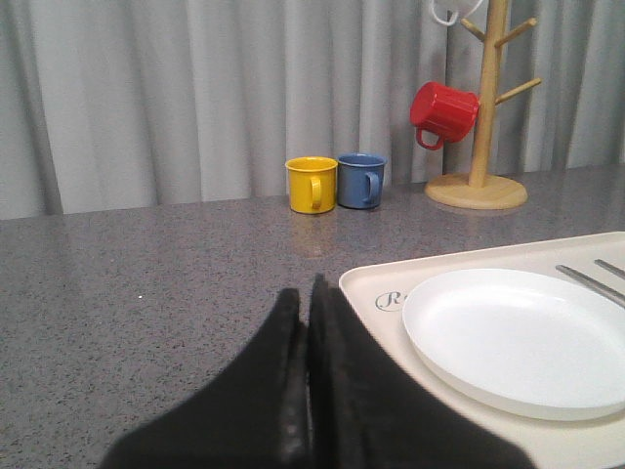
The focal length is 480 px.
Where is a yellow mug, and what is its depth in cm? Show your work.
Location: (311, 173)
Edge pixels: (289, 185), (335, 185)
Span in the image = 335 − 289 = 46 px
Real span ≈ 6.7 cm
Depth = focal length × real span / span in the image = 480 × 6.7 / 46 = 69.9 cm
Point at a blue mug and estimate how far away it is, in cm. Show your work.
Location: (361, 170)
Edge pixels: (338, 178), (382, 183)
Span in the image = √((382 − 338)² + (183 − 178)²) = 44 px
Real span ≈ 6.7 cm
Depth = focal length × real span / span in the image = 480 × 6.7 / 44 = 73.1 cm
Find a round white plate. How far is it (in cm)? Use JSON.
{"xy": [530, 344], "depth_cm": 39.1}
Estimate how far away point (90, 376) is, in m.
0.370
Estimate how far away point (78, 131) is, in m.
0.675
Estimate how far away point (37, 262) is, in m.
0.562
